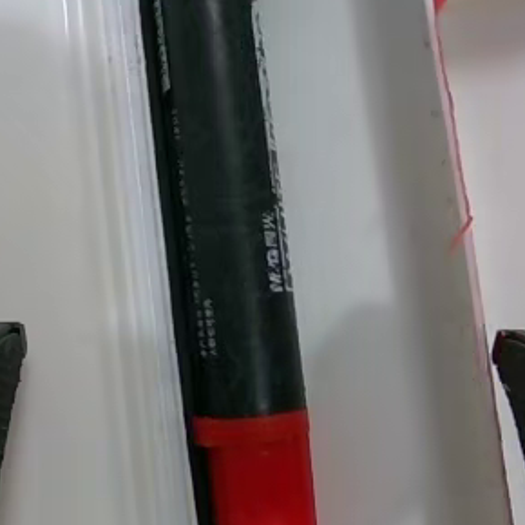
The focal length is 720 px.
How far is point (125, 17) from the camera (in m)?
0.12
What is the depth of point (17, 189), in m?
0.11
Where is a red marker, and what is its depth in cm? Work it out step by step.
Position in the image: (227, 221)
Endpoints: (169, 248), (285, 235)
Apparent size = √((285 - 169)² + (248 - 235)²) = 117 px
Actual size ≈ 1.9 cm
Distance from the camera = focal length · actual size / apparent size = 720 · 1.9 / 117 = 11.7 cm
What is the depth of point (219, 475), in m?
0.12
